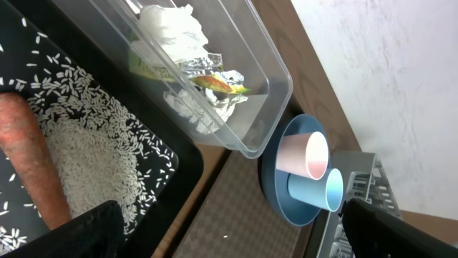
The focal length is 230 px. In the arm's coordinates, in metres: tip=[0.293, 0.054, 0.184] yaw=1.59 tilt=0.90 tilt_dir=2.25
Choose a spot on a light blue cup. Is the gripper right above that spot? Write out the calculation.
Light blue cup: at (320, 193)
Spot straight below the gripper: (95, 168)
Offset right in the image ≈ 0.325 m
Offset up in the image ≈ -0.058 m
Image right, in the arm's axes = (cos(yaw), sin(yaw)) = (cos(1.59), sin(1.59)) = (-0.019, 1.000)
Image up, in the arm's axes = (-sin(yaw), cos(yaw)) = (-1.000, -0.019)
Move = offset right · image right + offset up · image up = 0.325 · (-0.019, 1.000) + (-0.058) · (-1.000, -0.019) = (0.052, 0.326) m
New position = tip + move = (0.293, 0.054) + (0.052, 0.326) = (0.345, 0.380) m
Length of the move = √(0.052² + 0.326²) = 0.330 m
Lined up (within 0.02 m)? 0.330 ≥ 0.02, so no
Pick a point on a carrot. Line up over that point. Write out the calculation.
Carrot: at (23, 143)
Spot straight below the gripper: (95, 168)
Offset right in the image ≈ -0.056 m
Offset up in the image ≈ 0.025 m
Image right, in the arm's axes = (cos(yaw), sin(yaw)) = (cos(1.59), sin(1.59)) = (-0.019, 1.000)
Image up, in the arm's axes = (-sin(yaw), cos(yaw)) = (-1.000, -0.019)
Move = offset right · image right + offset up · image up = -0.056 · (-0.019, 1.000) + 0.025 · (-1.000, -0.019) = (-0.024, -0.056) m
New position = tip + move = (0.293, 0.054) + (-0.024, -0.056) = (0.269, -0.002) m
Length of the move = √((-0.024)² + (-0.056)²) = 0.061 m
Already lined up (within 0.02 m)? 0.061 ≥ 0.02, so no
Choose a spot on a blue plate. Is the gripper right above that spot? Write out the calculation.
Blue plate: at (299, 212)
Spot straight below the gripper: (95, 168)
Offset right in the image ≈ 0.345 m
Offset up in the image ≈ -0.107 m
Image right, in the arm's axes = (cos(yaw), sin(yaw)) = (cos(1.59), sin(1.59)) = (-0.019, 1.000)
Image up, in the arm's axes = (-sin(yaw), cos(yaw)) = (-1.000, -0.019)
Move = offset right · image right + offset up · image up = 0.345 · (-0.019, 1.000) + (-0.107) · (-1.000, -0.019) = (0.100, 0.347) m
New position = tip + move = (0.293, 0.054) + (0.100, 0.347) = (0.393, 0.401) m
Length of the move = √(0.100² + 0.347²) = 0.361 m
Lined up (within 0.02 m)? 0.361 ≥ 0.02, so no
